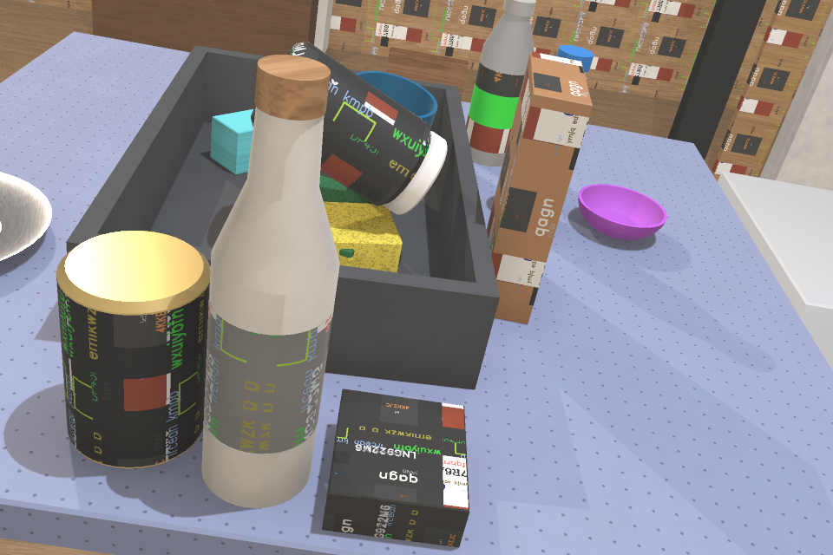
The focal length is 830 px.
What depth would a depth sensor at the camera report for the spot at [549, 307]?
[1] 0.360 m [2] 0.656 m
2
Judging from the image, how far is the bottle seen at [272, 298] from the box seen at [535, 178]?
[1] 0.561 m [2] 1.221 m [3] 0.258 m
3
What distance is the spot at [323, 6] from the camera at?
[1] 1.600 m [2] 3.180 m
2
Estimate the distance that separates the bowl seen at [620, 211] and the spot at [828, 148].
[1] 1.221 m [2] 2.238 m
2
